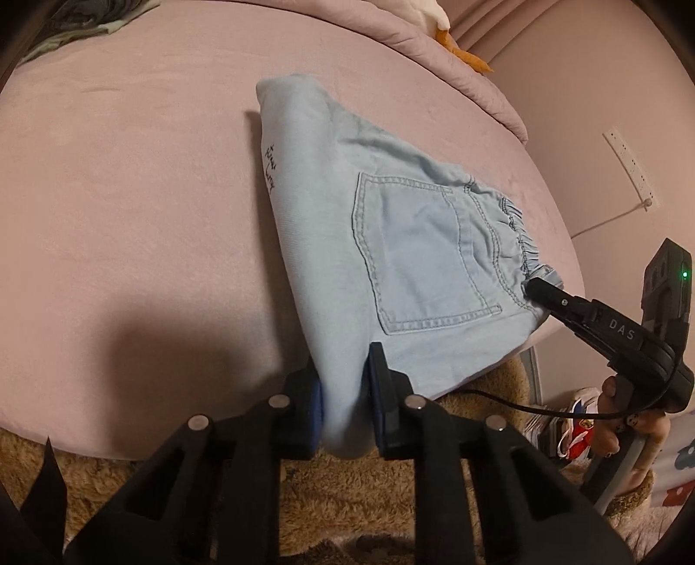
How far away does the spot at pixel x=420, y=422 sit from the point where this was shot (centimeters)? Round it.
7 centimeters.
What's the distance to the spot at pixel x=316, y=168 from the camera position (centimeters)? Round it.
12 centimeters.
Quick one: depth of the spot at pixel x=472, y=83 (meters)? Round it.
0.53 meters.
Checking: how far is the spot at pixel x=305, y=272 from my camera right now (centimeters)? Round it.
11 centimeters.
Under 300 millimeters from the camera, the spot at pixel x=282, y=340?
Yes.
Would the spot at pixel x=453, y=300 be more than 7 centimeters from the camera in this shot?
Yes.
